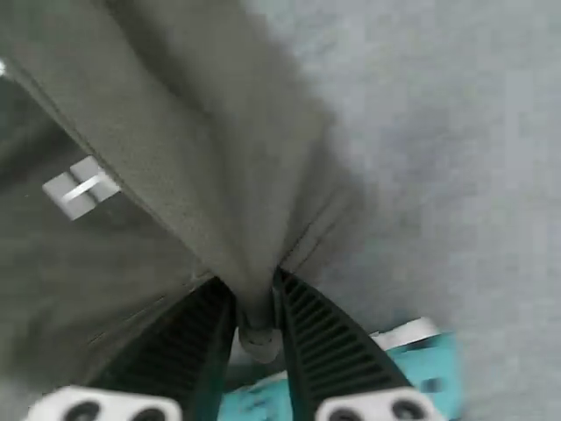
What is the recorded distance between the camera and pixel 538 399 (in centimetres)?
31.0

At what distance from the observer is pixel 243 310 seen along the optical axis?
0.13 meters

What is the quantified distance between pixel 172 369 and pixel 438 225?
195 mm

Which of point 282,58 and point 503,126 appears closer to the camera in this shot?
point 282,58

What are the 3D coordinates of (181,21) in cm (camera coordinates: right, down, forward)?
(-4.5, -7.9, 16.6)

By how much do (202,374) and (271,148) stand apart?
0.396 ft

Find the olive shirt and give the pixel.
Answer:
(176, 175)

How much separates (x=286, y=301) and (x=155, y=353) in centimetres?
3.9

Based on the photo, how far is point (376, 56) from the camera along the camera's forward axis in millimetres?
205

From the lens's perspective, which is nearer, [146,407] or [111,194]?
[146,407]

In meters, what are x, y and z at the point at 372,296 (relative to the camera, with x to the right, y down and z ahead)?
(0.050, 0.052, 0.238)

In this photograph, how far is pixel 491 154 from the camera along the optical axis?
240mm

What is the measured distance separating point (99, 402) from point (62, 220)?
0.13 metres

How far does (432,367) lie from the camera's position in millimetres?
186

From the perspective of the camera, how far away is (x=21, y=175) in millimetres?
167

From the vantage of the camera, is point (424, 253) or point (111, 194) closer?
point (111, 194)

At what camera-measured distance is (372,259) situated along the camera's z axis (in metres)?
0.23

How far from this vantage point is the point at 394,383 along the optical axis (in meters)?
0.08
